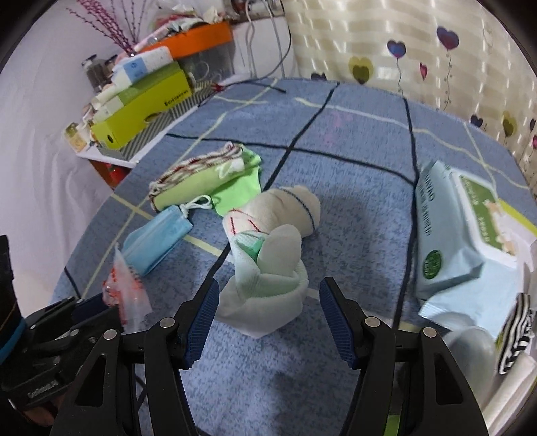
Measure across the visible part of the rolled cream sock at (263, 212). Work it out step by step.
True size ≈ 7.5 cm
Edge pixels: (227, 213), (320, 211)
Apparent size = sqrt((320 - 227)^2 + (213 - 211)^2) = 93 px
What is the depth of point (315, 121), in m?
0.288
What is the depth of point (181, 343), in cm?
6.7
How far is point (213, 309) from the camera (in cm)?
10.5
